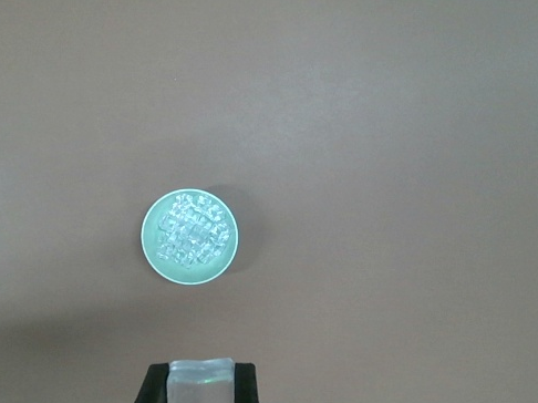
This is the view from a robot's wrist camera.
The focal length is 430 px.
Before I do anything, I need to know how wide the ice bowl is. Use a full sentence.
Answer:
The width across the ice bowl works out to 137mm.
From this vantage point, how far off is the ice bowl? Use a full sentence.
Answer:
Along the camera's viewing axis, the ice bowl is 621mm out.
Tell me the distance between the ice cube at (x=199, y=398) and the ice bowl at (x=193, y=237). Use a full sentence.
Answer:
The distance from the ice cube to the ice bowl is 475mm.
